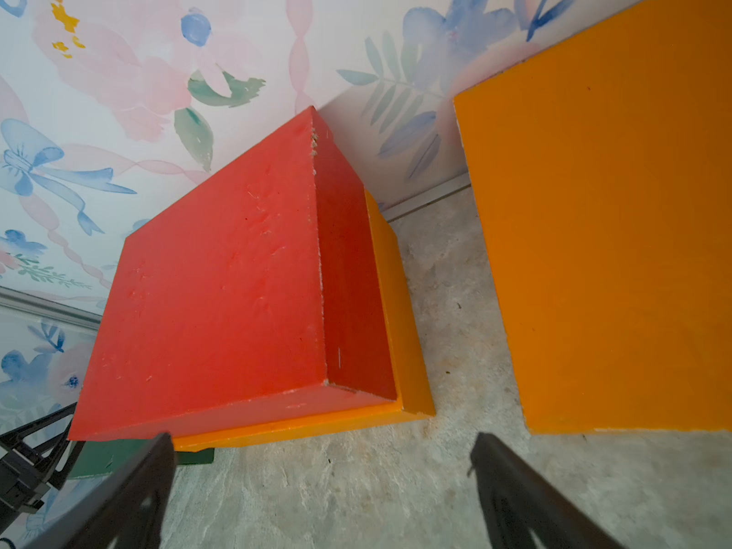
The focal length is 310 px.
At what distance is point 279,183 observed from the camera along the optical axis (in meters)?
0.28

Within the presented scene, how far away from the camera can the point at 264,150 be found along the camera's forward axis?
31.0 centimetres

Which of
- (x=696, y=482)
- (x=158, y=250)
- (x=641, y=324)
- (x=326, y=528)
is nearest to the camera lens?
(x=641, y=324)

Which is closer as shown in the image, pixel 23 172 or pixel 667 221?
pixel 667 221

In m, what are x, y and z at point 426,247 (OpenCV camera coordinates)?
(0.083, -0.036, 0.458)

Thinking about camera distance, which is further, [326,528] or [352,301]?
[326,528]

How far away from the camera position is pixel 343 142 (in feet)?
1.37

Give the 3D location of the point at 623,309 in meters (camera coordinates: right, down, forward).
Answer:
(0.176, 0.023, 0.235)

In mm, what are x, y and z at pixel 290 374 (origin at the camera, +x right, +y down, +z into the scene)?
(-50, 60, 194)

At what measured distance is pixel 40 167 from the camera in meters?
0.38

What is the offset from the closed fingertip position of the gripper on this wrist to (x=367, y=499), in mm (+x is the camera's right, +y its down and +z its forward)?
(10, 200, 275)

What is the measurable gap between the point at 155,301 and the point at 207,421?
0.14 m

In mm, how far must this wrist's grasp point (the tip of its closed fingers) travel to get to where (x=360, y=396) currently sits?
138

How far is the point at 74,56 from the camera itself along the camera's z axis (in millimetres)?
289

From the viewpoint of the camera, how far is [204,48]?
0.30 m

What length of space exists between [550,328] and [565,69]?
9.58 inches

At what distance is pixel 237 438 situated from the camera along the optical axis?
13.84 inches

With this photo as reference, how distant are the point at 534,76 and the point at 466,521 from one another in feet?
1.40

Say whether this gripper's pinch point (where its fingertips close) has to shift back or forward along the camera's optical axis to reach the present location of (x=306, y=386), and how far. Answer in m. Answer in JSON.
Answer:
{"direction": "forward", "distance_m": 0.090}

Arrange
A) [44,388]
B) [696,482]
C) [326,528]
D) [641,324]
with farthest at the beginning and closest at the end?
[44,388] → [326,528] → [696,482] → [641,324]

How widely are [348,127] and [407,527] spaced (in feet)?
1.46

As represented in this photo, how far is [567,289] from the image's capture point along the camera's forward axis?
253mm

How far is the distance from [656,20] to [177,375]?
511mm

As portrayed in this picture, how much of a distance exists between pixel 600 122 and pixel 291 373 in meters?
0.32

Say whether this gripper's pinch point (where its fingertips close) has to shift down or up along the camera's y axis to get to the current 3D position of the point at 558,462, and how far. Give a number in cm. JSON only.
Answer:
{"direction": "down", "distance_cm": 11.3}

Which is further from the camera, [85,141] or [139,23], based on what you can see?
[85,141]

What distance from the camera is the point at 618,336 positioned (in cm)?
22.9
